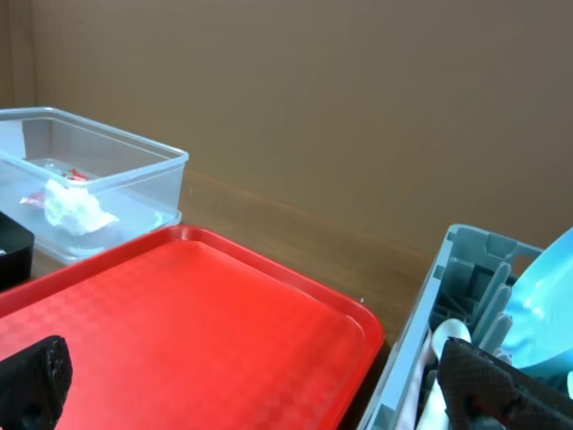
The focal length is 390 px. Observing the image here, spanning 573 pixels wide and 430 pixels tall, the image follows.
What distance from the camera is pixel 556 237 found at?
20.89 inches

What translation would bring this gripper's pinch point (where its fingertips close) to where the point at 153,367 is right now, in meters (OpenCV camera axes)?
(-0.102, 0.091, 0.217)

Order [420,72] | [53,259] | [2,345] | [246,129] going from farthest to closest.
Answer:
1. [246,129]
2. [420,72]
3. [53,259]
4. [2,345]

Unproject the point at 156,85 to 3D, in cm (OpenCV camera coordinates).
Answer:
(-25.7, -25.7, 74.6)

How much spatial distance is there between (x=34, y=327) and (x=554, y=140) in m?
0.612

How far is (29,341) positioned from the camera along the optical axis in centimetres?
30.8

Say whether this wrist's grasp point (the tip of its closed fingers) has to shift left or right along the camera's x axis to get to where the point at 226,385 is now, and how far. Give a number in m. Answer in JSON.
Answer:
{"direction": "left", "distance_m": 0.041}

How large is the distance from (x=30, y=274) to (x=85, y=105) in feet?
1.963

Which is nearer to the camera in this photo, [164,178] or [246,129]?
[164,178]

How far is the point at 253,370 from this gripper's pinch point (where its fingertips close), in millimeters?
258

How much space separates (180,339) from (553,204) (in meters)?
0.489

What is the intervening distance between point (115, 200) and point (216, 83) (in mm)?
352

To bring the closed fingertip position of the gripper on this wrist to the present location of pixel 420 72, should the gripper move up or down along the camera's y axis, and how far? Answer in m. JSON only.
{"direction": "up", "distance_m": 0.230}

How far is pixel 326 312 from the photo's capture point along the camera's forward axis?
425 mm

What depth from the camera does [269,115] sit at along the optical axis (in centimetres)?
65.9

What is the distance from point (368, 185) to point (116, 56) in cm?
57.4

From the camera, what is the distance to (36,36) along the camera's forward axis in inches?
33.58

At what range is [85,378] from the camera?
28.9 centimetres

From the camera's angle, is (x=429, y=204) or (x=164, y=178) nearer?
(x=164, y=178)

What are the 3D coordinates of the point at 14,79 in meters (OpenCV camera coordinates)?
(-0.639, -0.319, 0.854)

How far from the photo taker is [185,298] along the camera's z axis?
401mm

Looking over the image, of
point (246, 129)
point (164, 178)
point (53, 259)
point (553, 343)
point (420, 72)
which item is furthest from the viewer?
point (246, 129)

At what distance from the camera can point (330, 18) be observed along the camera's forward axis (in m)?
0.575

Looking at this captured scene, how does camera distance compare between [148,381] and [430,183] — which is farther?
[430,183]

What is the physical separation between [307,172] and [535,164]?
0.316 m

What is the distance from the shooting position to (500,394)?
0.076 m

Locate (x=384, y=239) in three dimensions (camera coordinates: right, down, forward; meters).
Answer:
(0.156, 0.039, 0.635)
